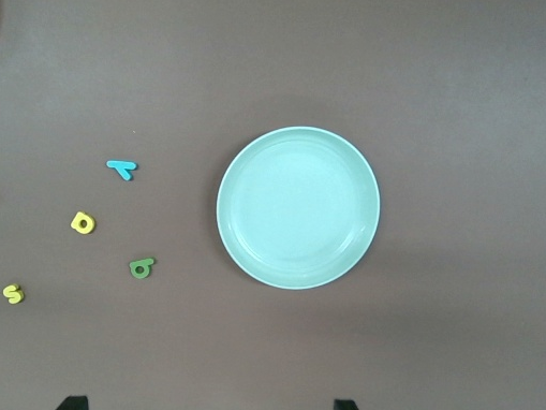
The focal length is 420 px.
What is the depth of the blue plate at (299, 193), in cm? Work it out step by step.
Actual span ≈ 19.7 cm
Edge pixels: (217, 208), (379, 208)
Span in pixels = 379 - 217 = 162 px
Distance = focal length · actual span / span in pixels = 420 · 19.7 / 162 = 51.1 cm
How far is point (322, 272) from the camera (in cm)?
53.6
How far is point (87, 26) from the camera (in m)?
0.475
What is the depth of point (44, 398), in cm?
59.9
